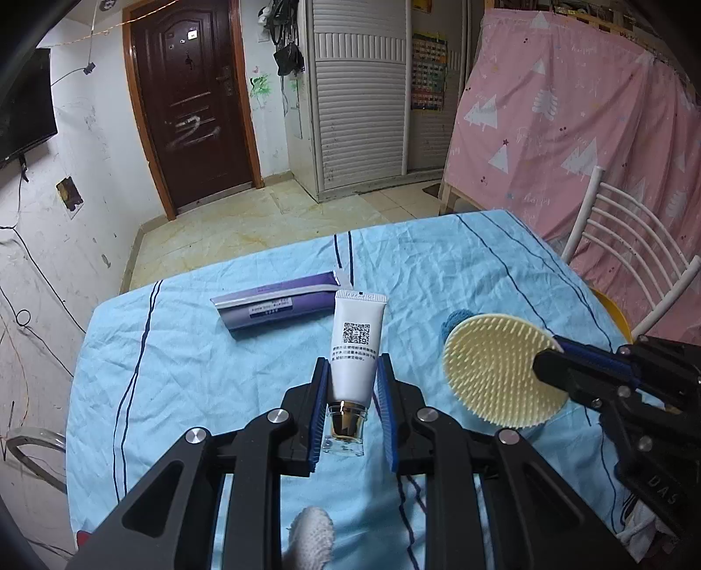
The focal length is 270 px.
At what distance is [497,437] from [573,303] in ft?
0.833

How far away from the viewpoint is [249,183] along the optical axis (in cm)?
209.6

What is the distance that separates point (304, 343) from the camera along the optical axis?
0.653 ft

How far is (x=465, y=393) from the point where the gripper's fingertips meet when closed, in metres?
0.067

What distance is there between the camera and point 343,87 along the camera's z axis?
132.0cm

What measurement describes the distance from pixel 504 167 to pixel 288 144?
1.666 m

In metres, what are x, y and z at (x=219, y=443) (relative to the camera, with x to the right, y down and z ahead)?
(-0.043, 0.047, 0.070)

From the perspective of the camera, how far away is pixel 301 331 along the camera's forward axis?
0.207 meters

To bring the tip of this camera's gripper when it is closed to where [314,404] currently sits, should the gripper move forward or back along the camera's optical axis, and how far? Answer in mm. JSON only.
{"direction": "back", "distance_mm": 42}

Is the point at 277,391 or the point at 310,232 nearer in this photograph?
the point at 277,391

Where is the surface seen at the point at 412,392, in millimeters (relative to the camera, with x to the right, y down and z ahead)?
(22, 34, 93)

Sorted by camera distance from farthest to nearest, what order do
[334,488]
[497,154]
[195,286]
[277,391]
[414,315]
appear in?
[497,154] > [195,286] > [414,315] > [277,391] > [334,488]

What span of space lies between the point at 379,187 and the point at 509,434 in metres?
2.145

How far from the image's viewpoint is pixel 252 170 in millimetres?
2003

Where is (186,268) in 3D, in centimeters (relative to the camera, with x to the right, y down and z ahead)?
(-102.8, -18.8, 143.9)

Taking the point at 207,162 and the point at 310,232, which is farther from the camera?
the point at 207,162

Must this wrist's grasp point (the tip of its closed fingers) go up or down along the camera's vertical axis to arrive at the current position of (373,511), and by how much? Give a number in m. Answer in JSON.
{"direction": "down", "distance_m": 0.085}

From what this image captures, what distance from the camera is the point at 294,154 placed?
6.238 feet

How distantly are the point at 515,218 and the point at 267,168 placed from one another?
7.373 ft

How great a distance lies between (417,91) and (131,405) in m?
2.264

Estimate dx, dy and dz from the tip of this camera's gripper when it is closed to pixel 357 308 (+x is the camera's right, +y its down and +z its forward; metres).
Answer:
(0.003, -0.029, 0.012)

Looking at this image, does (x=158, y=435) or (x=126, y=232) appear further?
(x=126, y=232)

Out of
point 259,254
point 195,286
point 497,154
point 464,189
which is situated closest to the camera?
point 195,286

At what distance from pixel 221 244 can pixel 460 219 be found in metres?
1.628

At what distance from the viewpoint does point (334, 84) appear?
1.281 metres

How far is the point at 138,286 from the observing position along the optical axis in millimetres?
1350

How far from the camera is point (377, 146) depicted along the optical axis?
5.708 ft
